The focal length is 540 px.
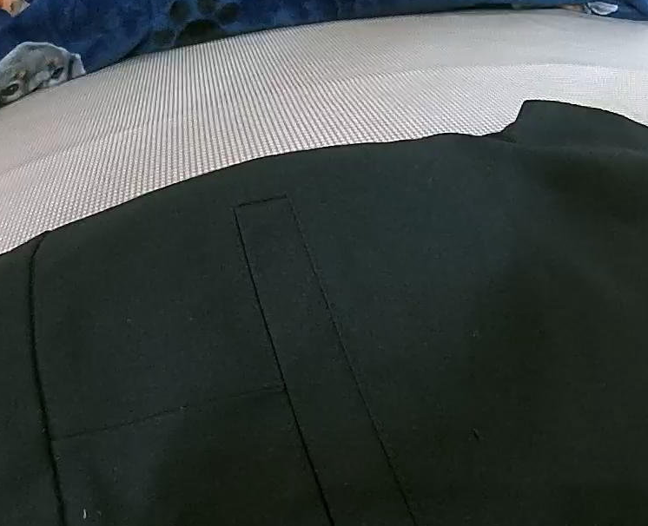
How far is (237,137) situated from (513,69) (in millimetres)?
206

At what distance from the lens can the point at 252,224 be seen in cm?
16.1

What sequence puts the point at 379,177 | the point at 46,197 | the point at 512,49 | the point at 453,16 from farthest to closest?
1. the point at 453,16
2. the point at 512,49
3. the point at 46,197
4. the point at 379,177

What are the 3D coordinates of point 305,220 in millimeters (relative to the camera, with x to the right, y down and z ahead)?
(-6, -13, 163)

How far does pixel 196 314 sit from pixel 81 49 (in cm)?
39.9

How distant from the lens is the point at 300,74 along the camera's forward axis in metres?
0.356

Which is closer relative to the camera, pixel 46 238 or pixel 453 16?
pixel 46 238

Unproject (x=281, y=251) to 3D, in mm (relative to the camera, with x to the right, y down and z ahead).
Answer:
(-12, -4, 155)

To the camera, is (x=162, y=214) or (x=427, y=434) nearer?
(x=427, y=434)

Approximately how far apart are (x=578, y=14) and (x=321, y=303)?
0.576m

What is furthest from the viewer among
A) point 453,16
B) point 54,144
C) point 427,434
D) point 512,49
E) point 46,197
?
point 453,16

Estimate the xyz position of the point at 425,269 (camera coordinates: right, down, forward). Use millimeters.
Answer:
(29, 2, 152)

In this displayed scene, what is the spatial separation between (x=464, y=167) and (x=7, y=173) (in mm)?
280

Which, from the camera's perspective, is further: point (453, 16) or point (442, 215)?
point (453, 16)

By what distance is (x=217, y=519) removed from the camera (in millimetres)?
105

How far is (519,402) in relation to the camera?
12.3cm

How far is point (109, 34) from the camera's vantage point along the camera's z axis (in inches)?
16.51

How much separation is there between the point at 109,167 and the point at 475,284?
0.707 ft

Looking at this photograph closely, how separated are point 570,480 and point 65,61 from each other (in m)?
0.495

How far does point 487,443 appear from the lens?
116 mm

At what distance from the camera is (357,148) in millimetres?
189

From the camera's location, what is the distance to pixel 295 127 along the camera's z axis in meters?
0.286

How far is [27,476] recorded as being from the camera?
0.356ft
